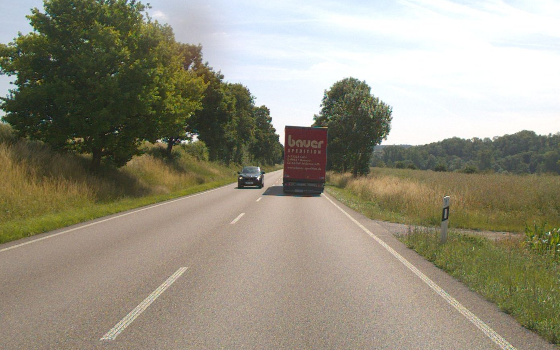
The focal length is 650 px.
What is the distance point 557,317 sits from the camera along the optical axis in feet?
20.5

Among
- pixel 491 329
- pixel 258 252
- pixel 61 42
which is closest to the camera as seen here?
pixel 491 329

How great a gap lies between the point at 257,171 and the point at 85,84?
67.1 ft

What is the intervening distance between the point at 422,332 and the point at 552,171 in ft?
74.4

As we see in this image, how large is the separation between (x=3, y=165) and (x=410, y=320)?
1994cm

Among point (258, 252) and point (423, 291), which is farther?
point (258, 252)

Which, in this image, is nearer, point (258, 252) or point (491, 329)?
point (491, 329)

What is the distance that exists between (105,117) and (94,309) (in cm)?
2161

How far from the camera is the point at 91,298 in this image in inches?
307

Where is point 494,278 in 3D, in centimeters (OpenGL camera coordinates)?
(287, -132, -862)

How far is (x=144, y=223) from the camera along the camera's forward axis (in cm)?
1767

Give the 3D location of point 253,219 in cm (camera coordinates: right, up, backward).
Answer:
(-77, -125, -1929)

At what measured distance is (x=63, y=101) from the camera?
27.8 metres

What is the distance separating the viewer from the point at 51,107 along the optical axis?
3026 centimetres

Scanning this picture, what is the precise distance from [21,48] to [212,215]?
47.3ft

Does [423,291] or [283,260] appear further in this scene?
[283,260]

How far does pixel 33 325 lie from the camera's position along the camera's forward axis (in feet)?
21.1

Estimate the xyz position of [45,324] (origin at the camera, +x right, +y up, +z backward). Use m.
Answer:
(-2.28, -1.39, -6.48)

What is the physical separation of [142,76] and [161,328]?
23.0m

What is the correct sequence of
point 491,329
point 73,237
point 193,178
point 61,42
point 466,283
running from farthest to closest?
point 193,178 > point 61,42 > point 73,237 > point 466,283 > point 491,329

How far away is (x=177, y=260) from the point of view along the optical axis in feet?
35.5

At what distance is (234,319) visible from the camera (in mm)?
6652

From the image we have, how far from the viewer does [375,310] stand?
7.12 metres
